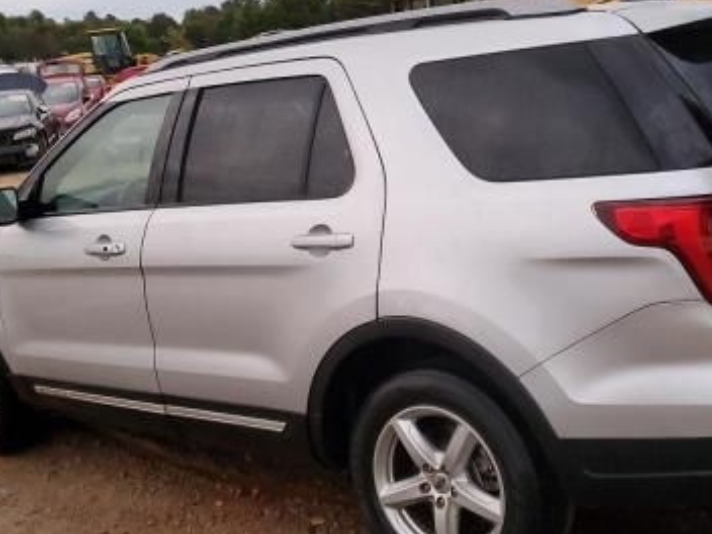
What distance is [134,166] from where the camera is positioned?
4330 mm

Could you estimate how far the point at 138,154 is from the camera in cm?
433

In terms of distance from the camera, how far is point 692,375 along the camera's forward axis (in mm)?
2735

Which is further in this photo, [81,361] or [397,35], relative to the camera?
[81,361]

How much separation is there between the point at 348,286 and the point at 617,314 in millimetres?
937

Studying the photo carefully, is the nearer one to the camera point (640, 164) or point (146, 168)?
point (640, 164)

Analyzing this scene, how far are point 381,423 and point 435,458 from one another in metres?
0.22

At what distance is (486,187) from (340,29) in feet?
3.42

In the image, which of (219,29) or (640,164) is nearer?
(640,164)

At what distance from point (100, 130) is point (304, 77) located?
1228mm

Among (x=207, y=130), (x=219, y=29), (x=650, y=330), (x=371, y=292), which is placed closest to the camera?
(x=650, y=330)

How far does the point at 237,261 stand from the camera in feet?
12.2

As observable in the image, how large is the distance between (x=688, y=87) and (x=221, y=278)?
1763 millimetres

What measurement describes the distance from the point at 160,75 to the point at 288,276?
1280mm

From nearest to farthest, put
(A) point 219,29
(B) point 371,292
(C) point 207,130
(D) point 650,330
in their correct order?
(D) point 650,330, (B) point 371,292, (C) point 207,130, (A) point 219,29

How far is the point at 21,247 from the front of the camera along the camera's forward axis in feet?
15.6

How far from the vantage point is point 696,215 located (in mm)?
2672

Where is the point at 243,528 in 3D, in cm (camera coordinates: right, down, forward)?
(-44, 104, 420)

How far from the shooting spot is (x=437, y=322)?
124 inches

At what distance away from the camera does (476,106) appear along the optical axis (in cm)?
321

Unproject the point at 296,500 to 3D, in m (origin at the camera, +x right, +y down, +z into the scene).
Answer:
(-0.25, 0.97, 4.40)

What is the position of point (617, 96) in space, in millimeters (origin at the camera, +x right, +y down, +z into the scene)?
(724, -473, 2900)

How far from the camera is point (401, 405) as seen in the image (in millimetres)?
3356
